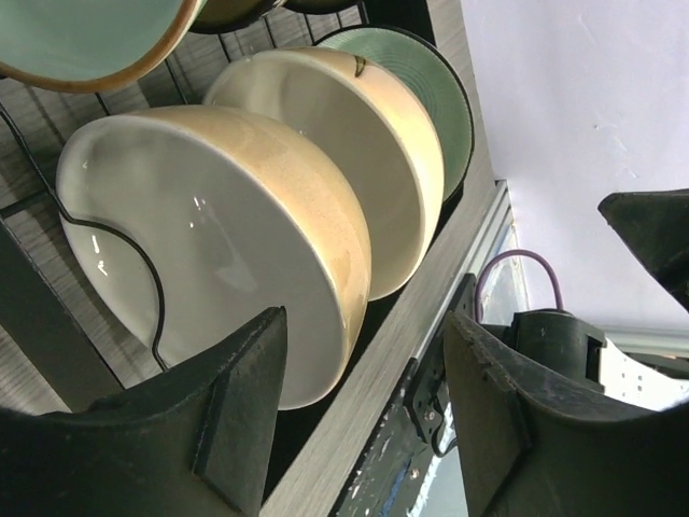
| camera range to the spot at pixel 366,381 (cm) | 37.3 |
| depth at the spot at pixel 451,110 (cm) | 23.5 |
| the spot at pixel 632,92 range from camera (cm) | 53.6 |
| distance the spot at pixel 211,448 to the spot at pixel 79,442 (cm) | 3.2 |
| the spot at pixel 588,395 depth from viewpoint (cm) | 7.3 |
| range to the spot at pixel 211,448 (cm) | 7.7 |
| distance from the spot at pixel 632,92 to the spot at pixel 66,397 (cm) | 62.9 |
